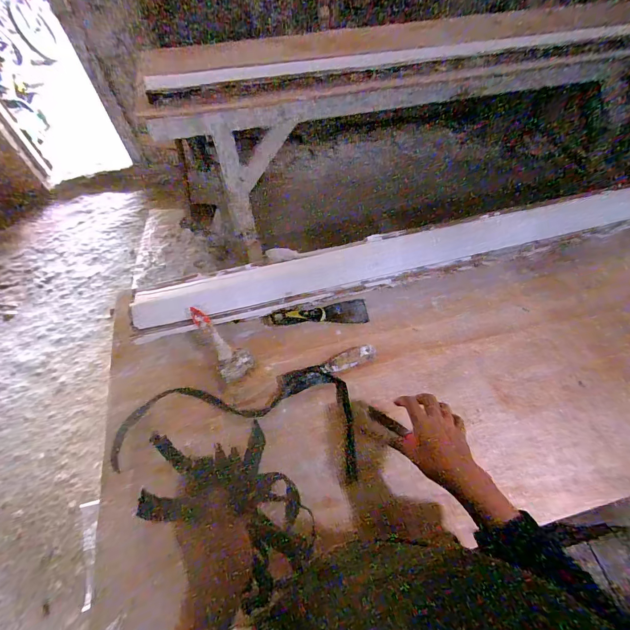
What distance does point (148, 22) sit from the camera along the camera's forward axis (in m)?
1.643

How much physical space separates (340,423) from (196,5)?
79.99 inches

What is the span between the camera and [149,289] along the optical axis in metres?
0.691

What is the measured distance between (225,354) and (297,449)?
0.205m

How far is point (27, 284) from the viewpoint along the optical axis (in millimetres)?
1868

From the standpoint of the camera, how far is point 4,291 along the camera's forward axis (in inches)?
72.69

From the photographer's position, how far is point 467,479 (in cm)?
43.2

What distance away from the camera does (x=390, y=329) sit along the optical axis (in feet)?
2.304

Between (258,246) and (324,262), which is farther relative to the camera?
(258,246)

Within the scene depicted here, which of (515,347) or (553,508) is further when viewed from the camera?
(515,347)

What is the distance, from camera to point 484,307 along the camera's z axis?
2.340ft

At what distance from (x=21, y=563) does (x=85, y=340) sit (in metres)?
0.853

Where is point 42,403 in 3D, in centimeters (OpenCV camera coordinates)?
(-117.5, 38.1, 150.3)

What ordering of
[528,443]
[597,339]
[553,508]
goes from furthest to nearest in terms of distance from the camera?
[597,339] → [528,443] → [553,508]

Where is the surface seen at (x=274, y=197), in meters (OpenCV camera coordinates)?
(-0.176, -0.510, 1.508)

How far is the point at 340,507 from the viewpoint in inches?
20.30

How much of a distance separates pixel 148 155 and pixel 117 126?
0.249 metres

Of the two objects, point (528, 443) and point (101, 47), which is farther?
point (101, 47)

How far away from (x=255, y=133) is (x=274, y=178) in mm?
181

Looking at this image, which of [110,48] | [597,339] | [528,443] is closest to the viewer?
[528,443]

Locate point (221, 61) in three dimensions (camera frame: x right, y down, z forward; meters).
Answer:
(-0.472, -1.278, 1.756)

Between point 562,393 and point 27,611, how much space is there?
165.8cm

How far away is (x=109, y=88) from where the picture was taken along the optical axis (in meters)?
1.856
